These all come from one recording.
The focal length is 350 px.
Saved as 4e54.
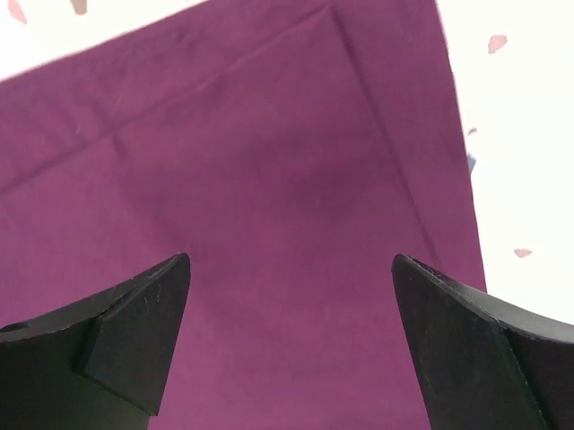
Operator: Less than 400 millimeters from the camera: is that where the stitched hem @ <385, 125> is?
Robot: yes
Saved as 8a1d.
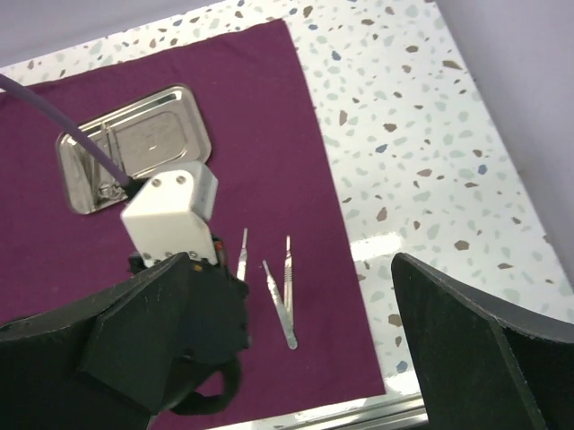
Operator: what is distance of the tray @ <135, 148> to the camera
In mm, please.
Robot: ~570 millimeters
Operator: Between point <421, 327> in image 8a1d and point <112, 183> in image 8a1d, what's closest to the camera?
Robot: point <421, 327> in image 8a1d
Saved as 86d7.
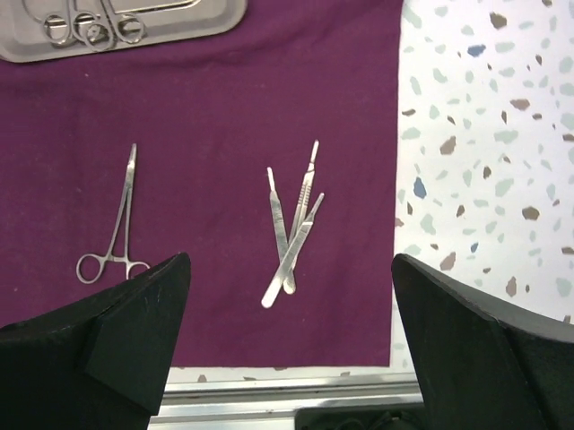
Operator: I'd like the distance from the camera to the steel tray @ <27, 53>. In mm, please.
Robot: ~325 millimeters
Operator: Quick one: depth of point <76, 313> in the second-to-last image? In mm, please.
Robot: ~83 millimeters
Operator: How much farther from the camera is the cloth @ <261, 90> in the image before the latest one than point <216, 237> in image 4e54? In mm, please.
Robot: 348 millimeters
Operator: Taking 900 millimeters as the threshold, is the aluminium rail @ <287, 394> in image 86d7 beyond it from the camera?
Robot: no
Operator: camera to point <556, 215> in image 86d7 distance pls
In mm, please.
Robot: ~369 millimeters
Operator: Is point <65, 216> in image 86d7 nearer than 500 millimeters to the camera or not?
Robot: yes
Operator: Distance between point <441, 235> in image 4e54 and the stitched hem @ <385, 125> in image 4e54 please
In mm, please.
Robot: ~74 millimeters
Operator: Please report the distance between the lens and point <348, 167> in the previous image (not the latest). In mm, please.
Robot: ~525 millimeters
